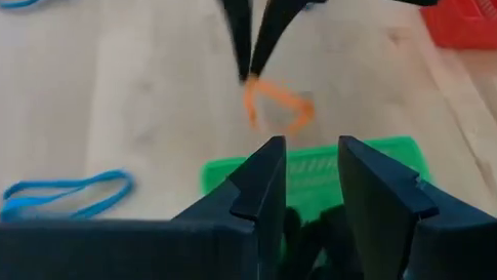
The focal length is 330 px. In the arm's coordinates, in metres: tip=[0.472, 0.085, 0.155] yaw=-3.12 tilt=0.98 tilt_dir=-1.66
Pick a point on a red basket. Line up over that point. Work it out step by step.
Red basket: pixel (485, 9)
Going straight down, the gripper lands at: (263, 251)
Offset right in the image ≈ 0.272 m
Offset up in the image ≈ 0.291 m
Image right, in the arm's axes = (cos(yaw), sin(yaw)) = (cos(-3.12), sin(-3.12)) = (-1.000, -0.022)
Image up, in the arm's axes = (-sin(yaw), cos(yaw)) = (0.022, -1.000)
Move = offset right × image right + offset up × image up = 0.272 × (-1.000, -0.022) + 0.291 × (0.022, -1.000) = (-0.266, -0.297) m
New position = tip + move = (0.472, 0.085) + (-0.266, -0.297) = (0.206, -0.212) m
Distance to move = √((-0.266)² + (-0.297)²) = 0.399 m
Already lined up (within 0.02 m)? 0.399 ≥ 0.02, so no
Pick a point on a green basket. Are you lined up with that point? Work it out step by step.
Green basket: pixel (313, 170)
Going straight down, the gripper lands at: (263, 251)
Offset right in the image ≈ 0.029 m
Offset up in the image ≈ 0.047 m
Image right, in the arm's axes = (cos(yaw), sin(yaw)) = (cos(-3.12), sin(-3.12)) = (-1.000, -0.022)
Image up, in the arm's axes = (-sin(yaw), cos(yaw)) = (0.022, -1.000)
Move = offset right × image right + offset up × image up = 0.029 × (-1.000, -0.022) + 0.047 × (0.022, -1.000) = (-0.028, -0.048) m
New position = tip + move = (0.472, 0.085) + (-0.028, -0.048) = (0.444, 0.037) m
Distance to move = √((-0.028)² + (-0.048)²) = 0.056 m
Lined up (within 0.02 m)? 0.056 ≥ 0.02, so no
